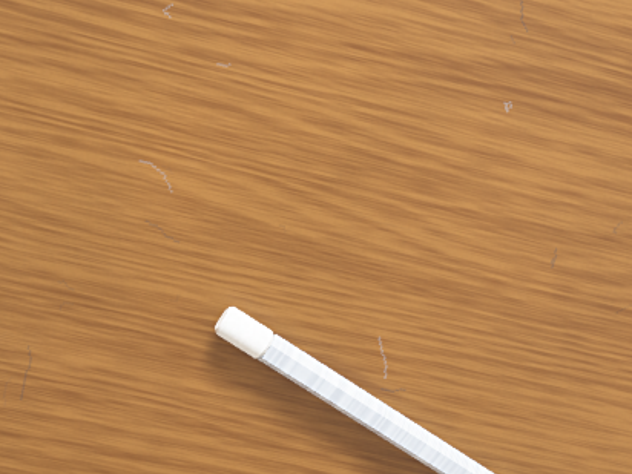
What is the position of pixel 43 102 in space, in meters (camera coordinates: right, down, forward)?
(-0.068, -0.034, 0.226)

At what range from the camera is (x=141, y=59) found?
0.225m

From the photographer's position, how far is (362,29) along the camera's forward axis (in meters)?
0.227

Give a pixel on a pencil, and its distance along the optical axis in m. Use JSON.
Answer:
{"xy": [408, 437], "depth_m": 0.245}

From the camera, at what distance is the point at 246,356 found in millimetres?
245

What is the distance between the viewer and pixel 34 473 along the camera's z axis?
248 millimetres

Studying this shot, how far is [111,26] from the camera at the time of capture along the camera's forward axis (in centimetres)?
22.3

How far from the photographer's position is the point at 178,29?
224 millimetres

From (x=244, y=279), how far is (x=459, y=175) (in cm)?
6.3

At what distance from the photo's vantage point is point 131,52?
0.737 feet

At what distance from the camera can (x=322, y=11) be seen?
0.740ft

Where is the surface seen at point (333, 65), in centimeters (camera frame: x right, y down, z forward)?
(0.4, -4.3, 22.9)
